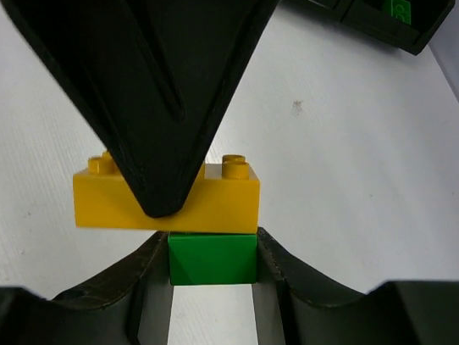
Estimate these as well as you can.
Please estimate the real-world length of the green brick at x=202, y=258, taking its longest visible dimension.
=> 1.2 in.
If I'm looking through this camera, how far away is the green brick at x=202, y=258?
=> 4.7 in.
